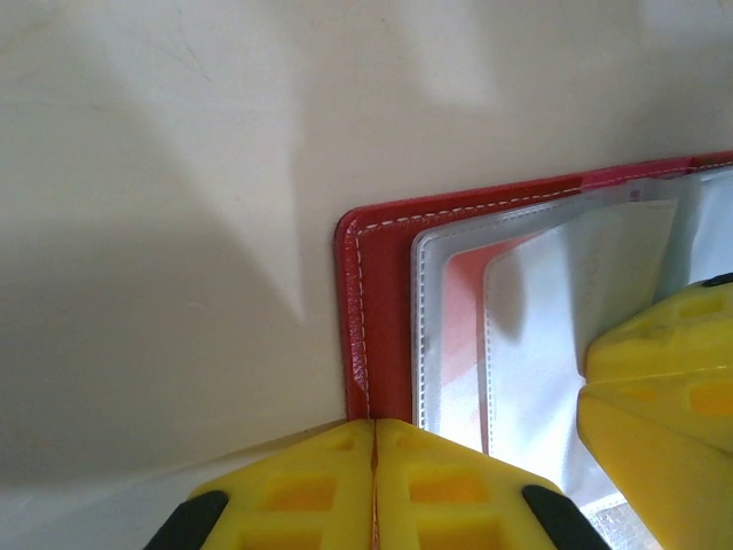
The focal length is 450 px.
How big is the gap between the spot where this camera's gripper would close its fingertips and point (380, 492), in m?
0.030

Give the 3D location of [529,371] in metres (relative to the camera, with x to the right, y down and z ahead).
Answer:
(0.039, 0.023, 0.108)

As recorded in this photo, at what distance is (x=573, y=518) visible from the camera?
56 mm

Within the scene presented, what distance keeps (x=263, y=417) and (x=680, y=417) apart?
0.249 ft

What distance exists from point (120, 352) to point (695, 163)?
5.67 inches

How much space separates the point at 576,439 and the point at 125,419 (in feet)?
0.377

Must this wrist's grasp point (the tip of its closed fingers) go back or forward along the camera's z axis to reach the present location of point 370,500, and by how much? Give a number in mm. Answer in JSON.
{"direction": "back", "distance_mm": 32}

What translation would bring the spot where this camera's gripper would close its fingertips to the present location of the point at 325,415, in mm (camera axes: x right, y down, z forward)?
(-10, -7, -4)

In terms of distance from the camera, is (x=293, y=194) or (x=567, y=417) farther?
(x=567, y=417)

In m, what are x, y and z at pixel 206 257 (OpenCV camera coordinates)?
(-0.025, -0.003, 0.069)

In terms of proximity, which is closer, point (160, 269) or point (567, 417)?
point (160, 269)

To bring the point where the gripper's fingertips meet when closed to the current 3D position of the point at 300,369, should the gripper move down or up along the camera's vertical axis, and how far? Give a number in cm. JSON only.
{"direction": "up", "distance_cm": 1.7}

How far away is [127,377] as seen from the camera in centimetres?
6.9

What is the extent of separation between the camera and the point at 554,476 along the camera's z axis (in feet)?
0.417

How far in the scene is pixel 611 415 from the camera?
9.4 centimetres

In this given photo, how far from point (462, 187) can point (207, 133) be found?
0.048m

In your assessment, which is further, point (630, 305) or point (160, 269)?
point (630, 305)

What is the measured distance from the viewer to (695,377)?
0.290 ft

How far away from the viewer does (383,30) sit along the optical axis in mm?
71

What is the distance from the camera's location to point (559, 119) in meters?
0.096

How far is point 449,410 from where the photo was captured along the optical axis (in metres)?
0.099

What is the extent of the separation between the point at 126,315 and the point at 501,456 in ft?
0.304

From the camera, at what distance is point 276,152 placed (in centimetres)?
6.9

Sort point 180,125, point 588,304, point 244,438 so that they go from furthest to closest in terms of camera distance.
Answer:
point 588,304
point 244,438
point 180,125

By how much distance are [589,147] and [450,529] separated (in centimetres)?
8.7

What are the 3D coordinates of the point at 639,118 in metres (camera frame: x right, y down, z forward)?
(0.066, -0.038, 0.108)

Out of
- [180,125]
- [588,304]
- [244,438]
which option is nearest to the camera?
[180,125]
